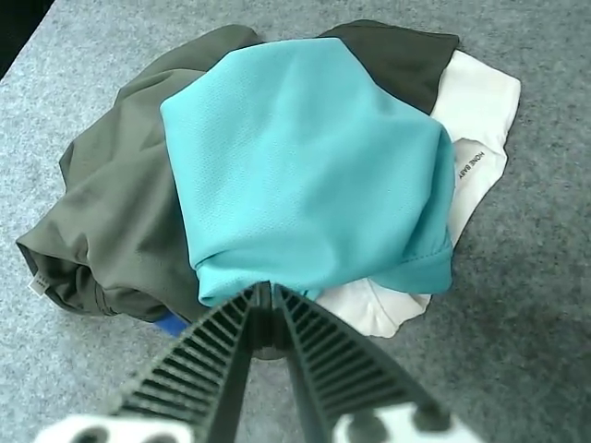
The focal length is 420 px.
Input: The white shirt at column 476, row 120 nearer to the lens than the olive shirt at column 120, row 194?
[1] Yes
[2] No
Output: [2]
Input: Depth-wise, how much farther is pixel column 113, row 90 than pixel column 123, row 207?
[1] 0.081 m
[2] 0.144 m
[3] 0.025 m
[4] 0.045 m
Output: [2]
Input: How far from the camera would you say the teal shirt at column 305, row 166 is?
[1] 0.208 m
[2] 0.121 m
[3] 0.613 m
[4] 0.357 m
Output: [1]
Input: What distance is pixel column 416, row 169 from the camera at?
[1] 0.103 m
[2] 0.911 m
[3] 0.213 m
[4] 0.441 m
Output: [3]
